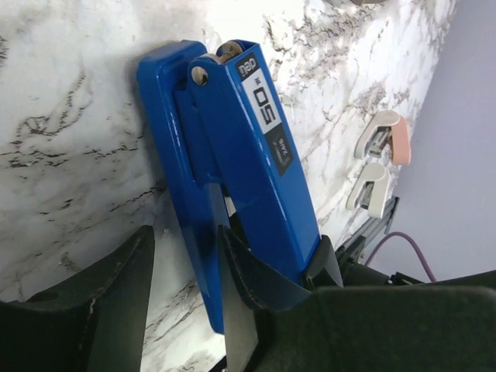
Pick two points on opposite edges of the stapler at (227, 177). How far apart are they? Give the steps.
Actual span ≈ 4.8 cm
Endpoints: (171, 196), (297, 155)
Span in pixels = √((297 − 171)² + (196 − 155)²) = 133 px
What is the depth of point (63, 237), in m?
0.12
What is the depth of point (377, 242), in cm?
72.3
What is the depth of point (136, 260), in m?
0.10
